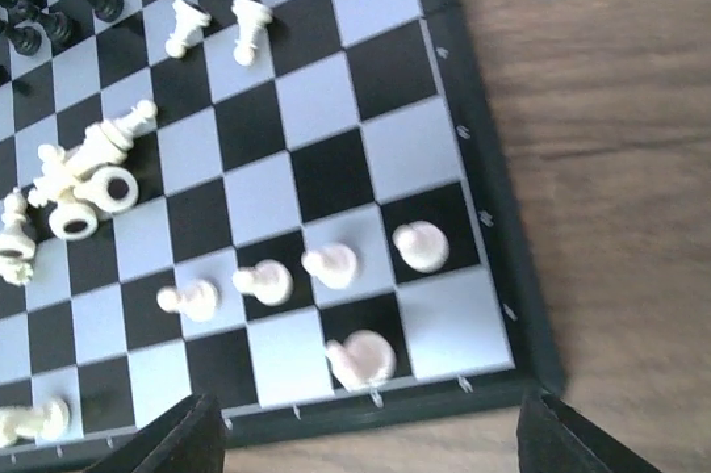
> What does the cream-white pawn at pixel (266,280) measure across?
15 mm
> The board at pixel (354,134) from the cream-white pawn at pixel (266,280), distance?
64 mm
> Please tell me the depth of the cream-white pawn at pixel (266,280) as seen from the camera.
189 mm
